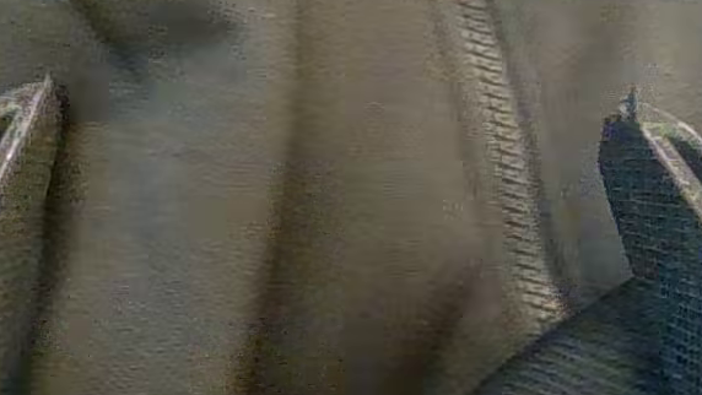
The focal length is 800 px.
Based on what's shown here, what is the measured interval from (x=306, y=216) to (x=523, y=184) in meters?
0.058

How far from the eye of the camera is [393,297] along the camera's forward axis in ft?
0.569

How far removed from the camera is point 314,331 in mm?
165

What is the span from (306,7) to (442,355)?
0.081m

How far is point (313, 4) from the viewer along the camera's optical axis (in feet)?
0.567

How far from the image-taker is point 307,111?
0.553 feet

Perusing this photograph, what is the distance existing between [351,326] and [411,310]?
14 mm

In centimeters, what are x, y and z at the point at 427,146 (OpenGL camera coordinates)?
(1.7, 1.2, -18.3)

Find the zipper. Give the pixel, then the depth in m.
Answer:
(482, 57), 0.197 m

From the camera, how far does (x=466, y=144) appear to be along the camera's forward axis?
189 mm

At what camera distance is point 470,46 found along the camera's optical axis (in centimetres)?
19.6

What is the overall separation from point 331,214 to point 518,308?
0.050 meters

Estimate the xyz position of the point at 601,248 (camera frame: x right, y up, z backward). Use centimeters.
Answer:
(6.0, -1.2, -20.0)

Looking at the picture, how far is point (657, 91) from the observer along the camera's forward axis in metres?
0.219

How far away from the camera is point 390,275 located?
174 mm
